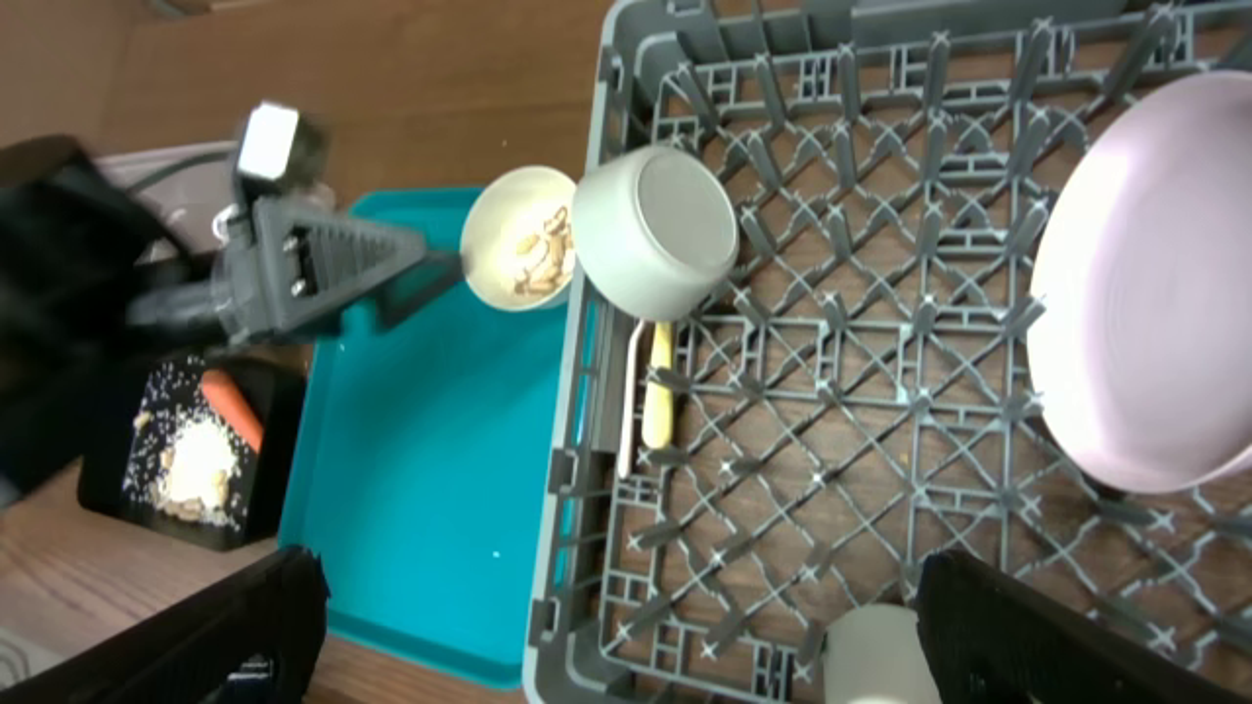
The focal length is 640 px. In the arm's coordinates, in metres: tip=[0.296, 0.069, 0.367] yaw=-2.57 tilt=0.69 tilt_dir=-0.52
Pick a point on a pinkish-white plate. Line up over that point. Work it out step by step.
Pinkish-white plate: at (1141, 284)
Going straight down, the gripper lands at: (814, 489)
Error right in the picture ≈ 0.166 m
Error up in the picture ≈ 0.104 m
Picture right, in the arm's axes = (cos(yaw), sin(yaw)) = (cos(-2.57), sin(-2.57)) = (-0.841, -0.541)
Picture up, in the arm's axes = (-sin(yaw), cos(yaw)) = (0.541, -0.841)
Move = error right × picture right + error up × picture up = 0.166 × (-0.841, -0.541) + 0.104 × (0.541, -0.841) = (-0.083, -0.177) m
New position = tip + move = (0.296, 0.069) + (-0.083, -0.177) = (0.213, -0.108) m
Length of the move = √((-0.083)² + (-0.177)²) = 0.195 m
Already lined up (within 0.02 m)? 0.195 ≥ 0.02, so no
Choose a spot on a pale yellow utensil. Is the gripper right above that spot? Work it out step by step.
Pale yellow utensil: at (658, 397)
Going straight down, the gripper lands at: (814, 489)
Error right in the picture ≈ -0.102 m
Error up in the picture ≈ 0.062 m
Picture right, in the arm's axes = (cos(yaw), sin(yaw)) = (cos(-2.57), sin(-2.57)) = (-0.841, -0.541)
Picture up, in the arm's axes = (-sin(yaw), cos(yaw)) = (0.541, -0.841)
Move = error right × picture right + error up × picture up = -0.102 × (-0.841, -0.541) + 0.062 × (0.541, -0.841) = (0.119, 0.003) m
New position = tip + move = (0.296, 0.069) + (0.119, 0.003) = (0.415, 0.072) m
Length of the move = √(0.119² + 0.003²) = 0.119 m
Lined up (within 0.02 m)? 0.119 ≥ 0.02, so no
